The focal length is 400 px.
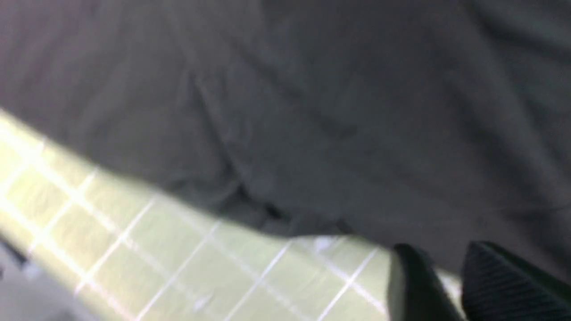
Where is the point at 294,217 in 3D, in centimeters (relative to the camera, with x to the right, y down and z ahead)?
(0.0, 3.5, 28.6)

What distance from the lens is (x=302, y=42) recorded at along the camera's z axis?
300 millimetres

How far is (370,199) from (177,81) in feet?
0.56

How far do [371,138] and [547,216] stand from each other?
0.13m

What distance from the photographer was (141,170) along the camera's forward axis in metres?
0.30

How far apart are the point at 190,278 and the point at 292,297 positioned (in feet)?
0.24

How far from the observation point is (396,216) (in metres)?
0.28

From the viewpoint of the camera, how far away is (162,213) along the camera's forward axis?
0.30 meters

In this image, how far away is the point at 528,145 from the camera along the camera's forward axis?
27.9cm

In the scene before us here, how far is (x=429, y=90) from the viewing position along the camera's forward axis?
289 mm

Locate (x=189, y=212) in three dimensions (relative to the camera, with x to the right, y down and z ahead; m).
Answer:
(-0.076, 0.033, 0.294)

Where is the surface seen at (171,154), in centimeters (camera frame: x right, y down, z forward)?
(-9.2, -1.0, 30.2)

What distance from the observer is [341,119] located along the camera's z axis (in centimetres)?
29.1

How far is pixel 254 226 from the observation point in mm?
288

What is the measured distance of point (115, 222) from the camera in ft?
0.98

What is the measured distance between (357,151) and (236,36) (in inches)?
5.00

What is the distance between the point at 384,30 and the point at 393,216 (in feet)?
0.44

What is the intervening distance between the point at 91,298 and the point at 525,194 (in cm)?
31.2
